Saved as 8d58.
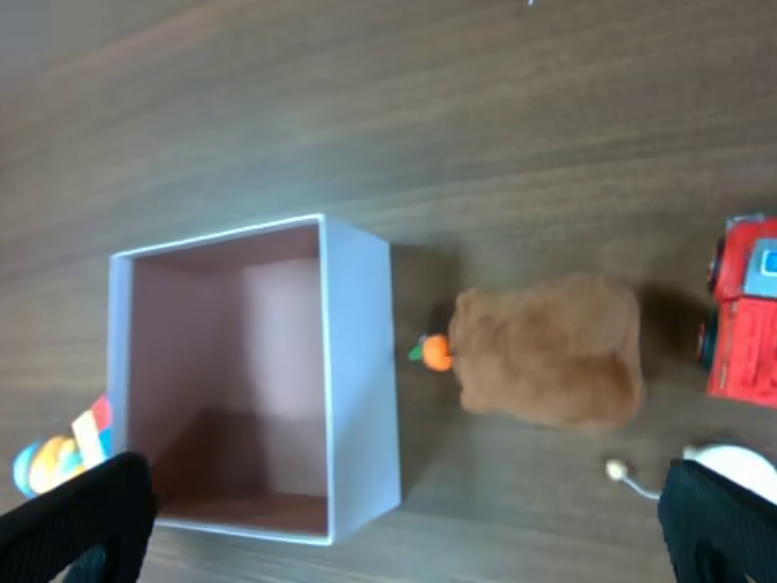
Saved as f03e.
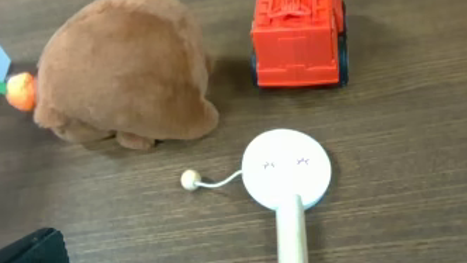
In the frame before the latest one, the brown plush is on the right.
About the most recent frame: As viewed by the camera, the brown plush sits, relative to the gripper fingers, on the left.
